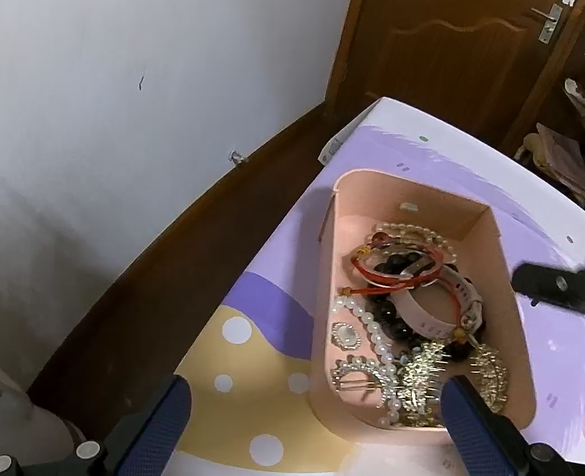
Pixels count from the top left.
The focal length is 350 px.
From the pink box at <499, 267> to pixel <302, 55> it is 1224 millimeters.
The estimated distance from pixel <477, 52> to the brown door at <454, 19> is 171 millimeters.
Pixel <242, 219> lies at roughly 1154 millimeters from the camera.
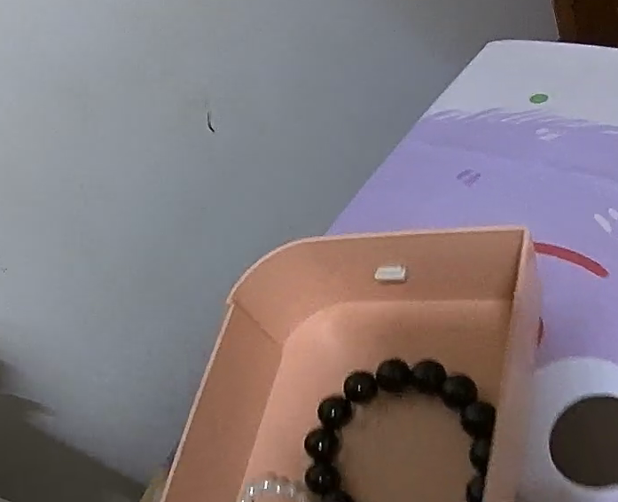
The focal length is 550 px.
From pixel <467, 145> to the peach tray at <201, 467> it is 242 millimeters.
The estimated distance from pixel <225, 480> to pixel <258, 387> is 48 millimeters.
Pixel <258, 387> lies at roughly 255 millimeters from the camera.
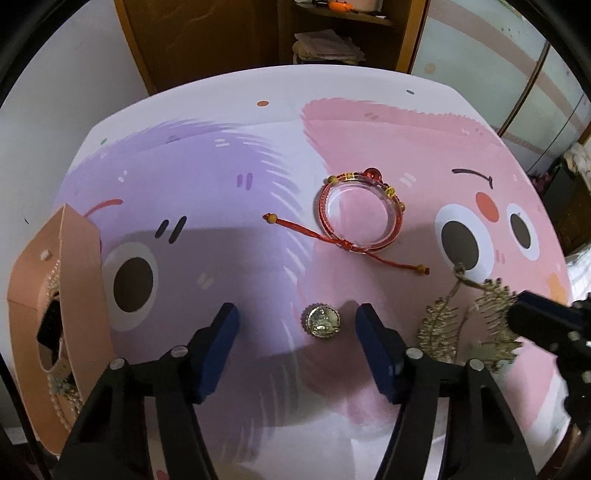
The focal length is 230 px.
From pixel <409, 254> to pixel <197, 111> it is 254 millimeters.
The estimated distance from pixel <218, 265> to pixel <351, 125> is 174 millimeters.
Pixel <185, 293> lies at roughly 130 millimeters from the camera.
